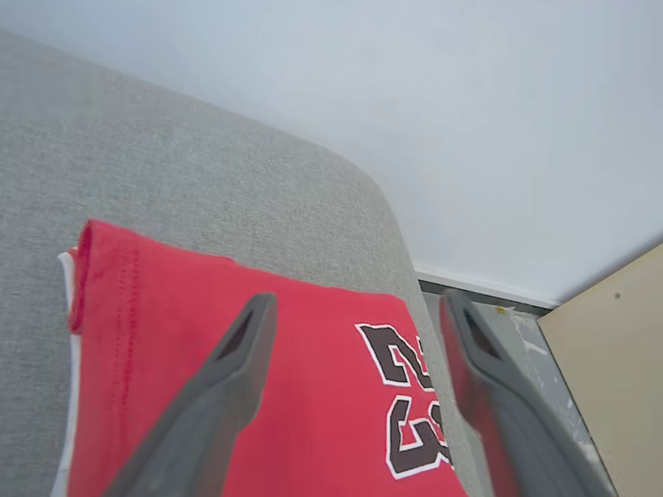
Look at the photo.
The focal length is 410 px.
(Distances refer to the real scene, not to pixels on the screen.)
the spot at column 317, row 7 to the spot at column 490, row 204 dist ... 16.1 in
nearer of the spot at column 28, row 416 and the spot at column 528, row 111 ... The spot at column 28, row 416
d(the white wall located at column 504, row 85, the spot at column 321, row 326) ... 17.7 in
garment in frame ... YES
